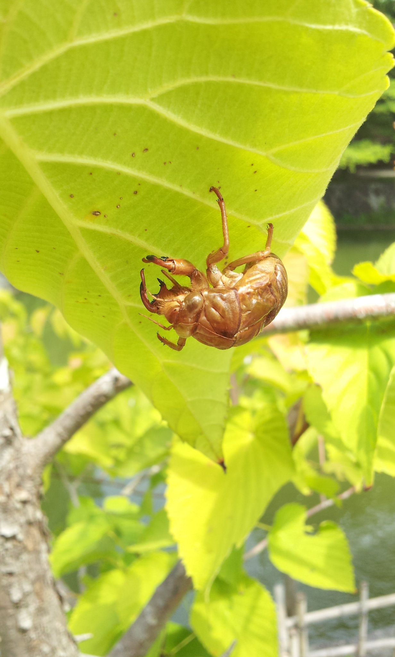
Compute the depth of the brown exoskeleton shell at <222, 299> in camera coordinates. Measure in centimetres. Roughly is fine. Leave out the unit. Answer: 12
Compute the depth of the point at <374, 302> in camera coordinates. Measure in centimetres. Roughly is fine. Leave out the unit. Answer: 12
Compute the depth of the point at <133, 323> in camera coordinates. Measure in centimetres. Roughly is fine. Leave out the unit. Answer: 10
